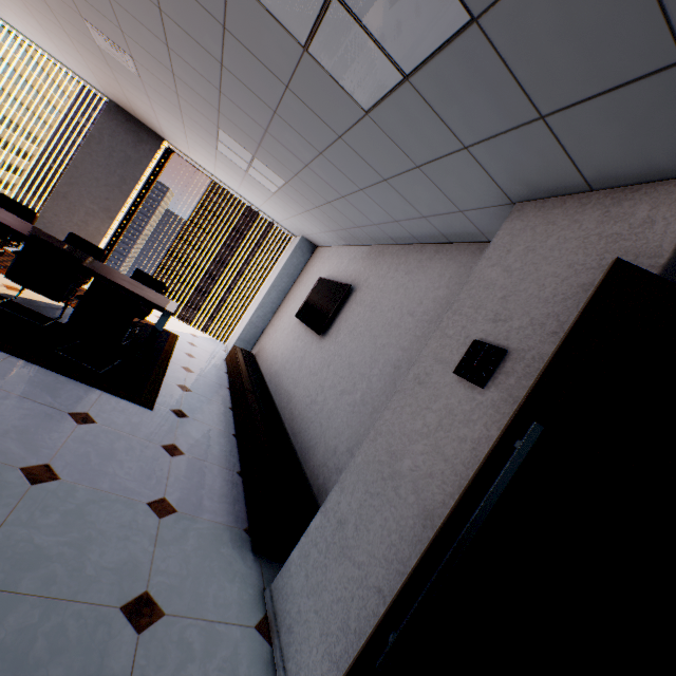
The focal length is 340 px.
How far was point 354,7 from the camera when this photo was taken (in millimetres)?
1562

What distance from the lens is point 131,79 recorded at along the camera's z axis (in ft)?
14.2

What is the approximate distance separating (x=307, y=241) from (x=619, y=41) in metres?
6.42

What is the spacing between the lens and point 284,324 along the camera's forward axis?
6.36 meters

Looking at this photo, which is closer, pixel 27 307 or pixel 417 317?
pixel 417 317

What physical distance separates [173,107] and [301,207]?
2015 mm

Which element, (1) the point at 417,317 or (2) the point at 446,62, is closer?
(2) the point at 446,62

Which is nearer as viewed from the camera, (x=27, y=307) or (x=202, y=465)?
(x=202, y=465)

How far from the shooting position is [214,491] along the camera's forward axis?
9.37 feet

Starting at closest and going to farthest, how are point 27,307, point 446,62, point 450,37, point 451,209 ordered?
point 450,37 → point 446,62 → point 451,209 → point 27,307

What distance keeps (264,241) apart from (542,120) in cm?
6384

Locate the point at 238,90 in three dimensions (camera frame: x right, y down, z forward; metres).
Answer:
(-0.87, -2.15, 2.94)

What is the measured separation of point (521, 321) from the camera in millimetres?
1681

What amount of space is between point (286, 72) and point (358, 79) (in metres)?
0.65

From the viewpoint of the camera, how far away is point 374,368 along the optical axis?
128 inches

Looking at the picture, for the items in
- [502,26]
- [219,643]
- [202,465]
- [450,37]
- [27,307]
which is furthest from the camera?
[27,307]

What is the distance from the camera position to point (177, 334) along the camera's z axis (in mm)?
6516

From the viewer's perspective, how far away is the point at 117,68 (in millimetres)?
4238

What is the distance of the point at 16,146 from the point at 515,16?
92066 mm

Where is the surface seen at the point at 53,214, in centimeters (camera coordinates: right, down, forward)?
(-511, -221, 607)

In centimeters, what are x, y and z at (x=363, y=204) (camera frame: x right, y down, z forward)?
(28, -144, 364)

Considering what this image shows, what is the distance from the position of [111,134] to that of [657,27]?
7.64m

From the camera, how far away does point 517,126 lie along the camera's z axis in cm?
164
